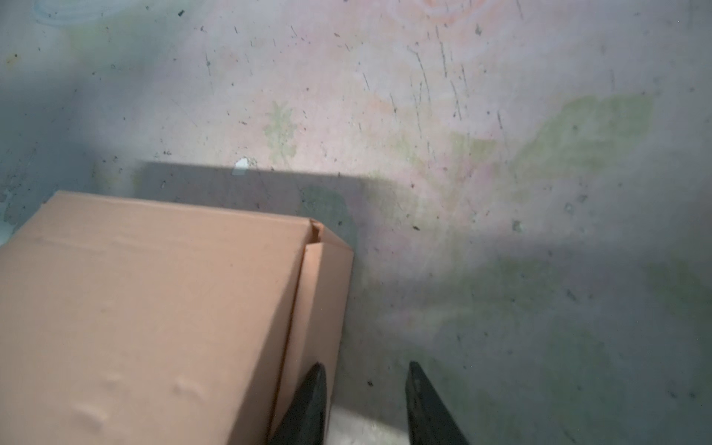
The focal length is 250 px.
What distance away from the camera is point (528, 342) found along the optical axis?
10.2cm

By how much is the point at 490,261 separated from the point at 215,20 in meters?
0.22

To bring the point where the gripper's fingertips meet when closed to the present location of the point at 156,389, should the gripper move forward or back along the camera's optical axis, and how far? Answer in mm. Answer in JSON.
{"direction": "back", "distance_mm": 18}

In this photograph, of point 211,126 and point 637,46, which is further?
point 211,126

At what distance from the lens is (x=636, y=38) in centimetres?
10.3

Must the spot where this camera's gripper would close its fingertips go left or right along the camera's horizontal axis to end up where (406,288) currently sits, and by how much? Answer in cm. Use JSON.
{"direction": "right", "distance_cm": 2.2}

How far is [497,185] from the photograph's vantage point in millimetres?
111

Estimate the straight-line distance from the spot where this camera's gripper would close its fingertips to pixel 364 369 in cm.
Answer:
2.5

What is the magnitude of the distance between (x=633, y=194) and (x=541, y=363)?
0.07 metres

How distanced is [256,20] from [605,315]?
230 millimetres

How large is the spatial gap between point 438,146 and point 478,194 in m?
0.03

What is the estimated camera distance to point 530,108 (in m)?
0.11

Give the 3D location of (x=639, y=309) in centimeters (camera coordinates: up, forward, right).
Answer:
(-2.7, 9.4, 10.4)

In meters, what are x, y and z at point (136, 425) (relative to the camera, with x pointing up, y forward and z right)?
(-0.052, 0.072, -0.065)

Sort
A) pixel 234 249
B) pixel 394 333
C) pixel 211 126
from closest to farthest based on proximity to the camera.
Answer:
pixel 234 249
pixel 394 333
pixel 211 126

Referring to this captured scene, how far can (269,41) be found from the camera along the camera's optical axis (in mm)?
153

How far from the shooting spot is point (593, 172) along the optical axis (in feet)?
0.34

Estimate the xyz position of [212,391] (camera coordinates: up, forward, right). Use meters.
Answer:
(-0.042, 0.071, -0.043)

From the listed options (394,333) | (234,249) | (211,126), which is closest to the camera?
(234,249)

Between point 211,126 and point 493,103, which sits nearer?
point 493,103

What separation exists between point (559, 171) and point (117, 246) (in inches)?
7.52

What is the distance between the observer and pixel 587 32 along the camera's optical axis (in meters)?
0.11

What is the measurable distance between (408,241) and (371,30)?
109mm

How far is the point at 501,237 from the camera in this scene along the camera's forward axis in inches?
4.27

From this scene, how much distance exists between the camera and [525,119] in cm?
11.1

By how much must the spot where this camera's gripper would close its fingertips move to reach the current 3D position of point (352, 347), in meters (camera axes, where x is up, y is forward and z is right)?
(-0.001, 0.026, -0.004)
